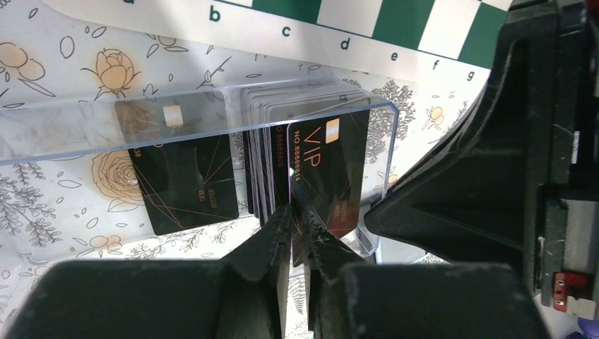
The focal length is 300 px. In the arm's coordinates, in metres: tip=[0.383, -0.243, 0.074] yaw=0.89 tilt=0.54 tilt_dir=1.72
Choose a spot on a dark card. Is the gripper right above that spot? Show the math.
Dark card: pixel (184, 169)
Going straight down, the gripper lands at: (296, 210)
Error right in the picture ~ -0.048 m
Error up in the picture ~ 0.006 m
Picture right, in the arm's axes = (cos(yaw), sin(yaw)) = (cos(0.89), sin(0.89)) = (0.629, 0.777)
Picture up, in the arm's axes = (-sin(yaw), cos(yaw)) = (-0.777, 0.629)
Move = error right * picture right + error up * picture up = -0.048 * (0.629, 0.777) + 0.006 * (-0.777, 0.629) = (-0.035, -0.034) m
Target = tip + move = (0.383, -0.243) + (-0.035, -0.034) = (0.348, -0.277) m
Length of the move = sqrt((-0.035)**2 + (-0.034)**2) = 0.049 m
Lined up (within 0.02 m)? 0.049 >= 0.02, so no
